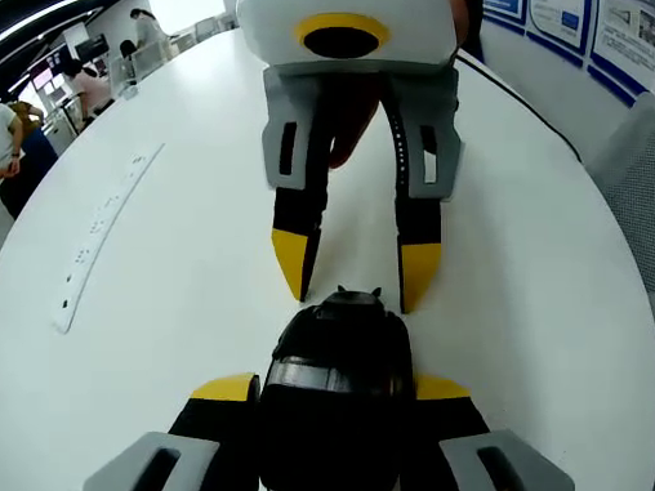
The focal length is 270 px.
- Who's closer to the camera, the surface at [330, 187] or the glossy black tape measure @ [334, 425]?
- The glossy black tape measure @ [334, 425].
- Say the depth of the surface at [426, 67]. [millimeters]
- Looks like 93 mm.
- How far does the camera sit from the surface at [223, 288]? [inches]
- 7.2 in or so.
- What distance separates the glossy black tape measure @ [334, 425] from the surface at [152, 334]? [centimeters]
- Around 16.8 cm, point to point.
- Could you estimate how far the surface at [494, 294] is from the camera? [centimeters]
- I'd say 15.5 cm.
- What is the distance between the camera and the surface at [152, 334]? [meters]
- 0.165 m.
